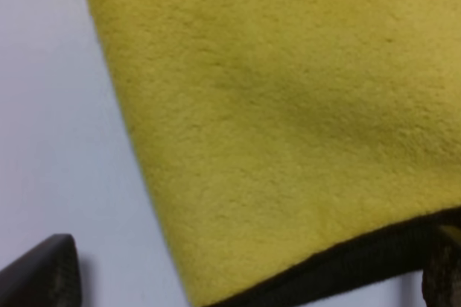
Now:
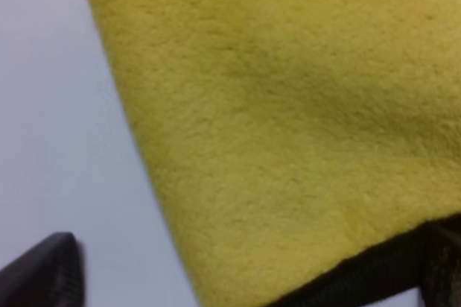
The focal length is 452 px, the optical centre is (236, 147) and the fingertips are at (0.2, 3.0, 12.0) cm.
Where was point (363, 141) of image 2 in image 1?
[333, 149]
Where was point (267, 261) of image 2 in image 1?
[246, 253]
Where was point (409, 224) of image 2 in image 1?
[373, 224]
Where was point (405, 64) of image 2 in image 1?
[367, 81]
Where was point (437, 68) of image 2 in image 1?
[394, 84]
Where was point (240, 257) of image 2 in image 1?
[222, 248]
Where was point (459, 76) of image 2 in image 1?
[412, 92]
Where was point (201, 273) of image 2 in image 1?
[187, 261]
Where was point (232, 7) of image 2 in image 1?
[220, 28]
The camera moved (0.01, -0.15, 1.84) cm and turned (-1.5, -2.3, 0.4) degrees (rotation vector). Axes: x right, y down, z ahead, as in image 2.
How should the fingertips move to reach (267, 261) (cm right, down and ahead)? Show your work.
Same point in image 1: (246, 253)
Lens distortion: small
Corrected for the turn = (246, 253) rotated by (1.5, 2.3, -0.4) degrees = (265, 241)
Disparity in y = 241 - 261 = -20 px
Pixels from centre = 241 - 147 = 94 px
Depth = (focal length · move down - pixels from centre · move ahead) / disparity = (452 · (-0.15) - 94 · 1.84) / (-20) = (-67.8 - 172.96) / (-20) = -240.76 / (-20) = 12.0 cm
Right of the camera = (x - centre x) · depth / focal length = (267 - 236) · 12.0 / 452 = 0.8 cm
Down from the camera = (y - centre y) · depth / focal length = (261 - 147) · 12.0 / 452 = 3.0 cm
From the fingertips = (right, down, depth) - fingertips = (0.8, 3.0, 12.0) - (0.2, 3.0, 12.0) = (0.6, 0.0, 0.0) cm
Between the fingers? yes
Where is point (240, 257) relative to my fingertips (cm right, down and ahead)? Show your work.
Same point in image 1: (222, 248)
Lens distortion: small, but the parallax is too slight for a reliable depth
Depth ≈ 11.5 cm
Right of the camera = (x - centre x) · depth / focal length = (240 - 236) · 11.5 / 452 = 0.1 cm
Down from the camera = (y - centre y) · depth / focal length = (257 - 147) · 11.5 / 452 = 2.8 cm
From the fingertips = (right, down, depth) - fingertips = (0.1, 2.8, 11.5) - (0.2, 3.0, 12.0) = (-0.1, -0.2, -0.5) cm
Between the fingers? yes
